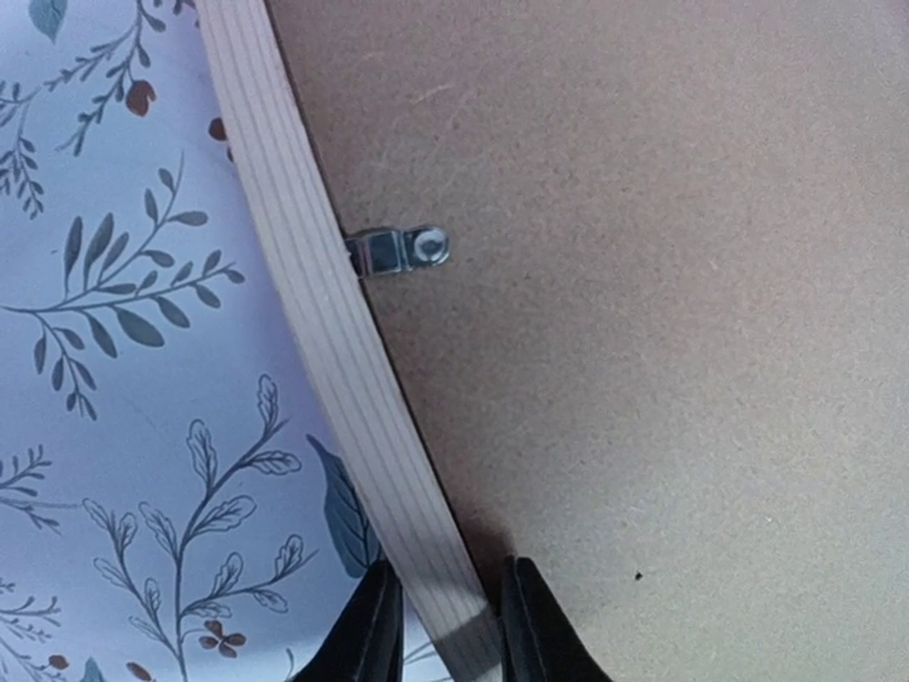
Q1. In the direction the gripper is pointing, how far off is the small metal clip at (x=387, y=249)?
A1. 0.030 metres.

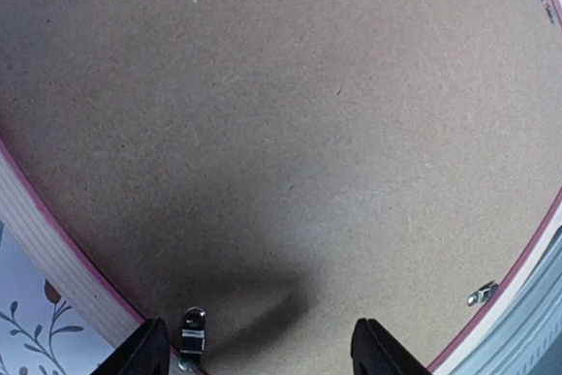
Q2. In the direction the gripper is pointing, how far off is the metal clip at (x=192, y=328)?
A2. 0.007 metres.

